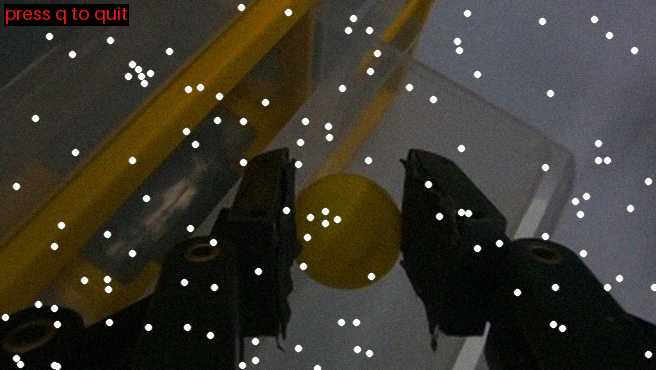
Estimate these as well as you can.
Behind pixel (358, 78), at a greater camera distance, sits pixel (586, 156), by 0.214 meters.
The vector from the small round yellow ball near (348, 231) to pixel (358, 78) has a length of 0.078 meters.
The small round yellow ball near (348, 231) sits 0.087 meters from the camera.
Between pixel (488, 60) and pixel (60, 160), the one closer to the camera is pixel (60, 160).
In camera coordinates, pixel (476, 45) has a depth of 0.402 meters.
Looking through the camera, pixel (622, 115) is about 0.382 meters away.
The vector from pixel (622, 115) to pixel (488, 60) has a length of 0.125 meters.
